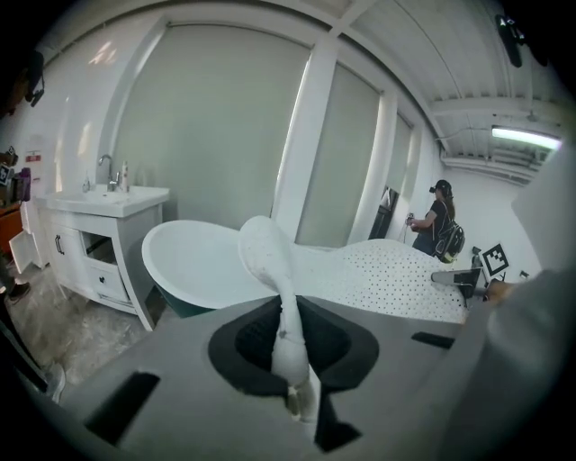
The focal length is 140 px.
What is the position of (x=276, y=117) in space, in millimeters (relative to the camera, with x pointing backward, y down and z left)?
(-944, -949, 105)

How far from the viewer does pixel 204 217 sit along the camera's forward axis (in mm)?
1022

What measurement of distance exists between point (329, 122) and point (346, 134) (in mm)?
227

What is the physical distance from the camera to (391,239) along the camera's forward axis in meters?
1.891

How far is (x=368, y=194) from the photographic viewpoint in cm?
141.8

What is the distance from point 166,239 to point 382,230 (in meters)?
2.652

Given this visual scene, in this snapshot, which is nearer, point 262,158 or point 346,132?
point 262,158

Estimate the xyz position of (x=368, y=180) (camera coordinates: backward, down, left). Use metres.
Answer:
(-1.411, -0.587, -0.932)

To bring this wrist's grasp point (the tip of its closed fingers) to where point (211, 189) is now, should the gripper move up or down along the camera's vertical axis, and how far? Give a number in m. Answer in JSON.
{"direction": "up", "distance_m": 0.381}

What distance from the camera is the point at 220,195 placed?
101.5 centimetres

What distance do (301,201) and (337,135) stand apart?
0.820 metres

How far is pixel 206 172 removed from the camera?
0.922 m

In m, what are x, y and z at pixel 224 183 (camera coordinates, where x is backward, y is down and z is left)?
(-0.995, -0.378, 0.518)

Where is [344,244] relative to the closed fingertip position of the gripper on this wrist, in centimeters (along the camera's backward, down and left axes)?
(-154.6, 12.7, -69.4)

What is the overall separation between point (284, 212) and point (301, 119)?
2.547 ft

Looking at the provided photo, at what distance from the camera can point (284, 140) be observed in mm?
1029

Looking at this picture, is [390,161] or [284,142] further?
[390,161]

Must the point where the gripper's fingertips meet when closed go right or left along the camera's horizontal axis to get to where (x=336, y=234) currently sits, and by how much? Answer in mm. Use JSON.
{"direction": "right", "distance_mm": 548}

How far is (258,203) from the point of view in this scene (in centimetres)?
113.3

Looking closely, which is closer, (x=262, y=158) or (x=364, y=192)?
(x=262, y=158)

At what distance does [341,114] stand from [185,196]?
1.668 meters

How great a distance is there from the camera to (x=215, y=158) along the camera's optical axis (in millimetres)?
914

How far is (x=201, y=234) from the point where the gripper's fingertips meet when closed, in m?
0.897

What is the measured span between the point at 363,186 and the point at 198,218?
1758 mm

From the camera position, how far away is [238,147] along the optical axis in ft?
3.085
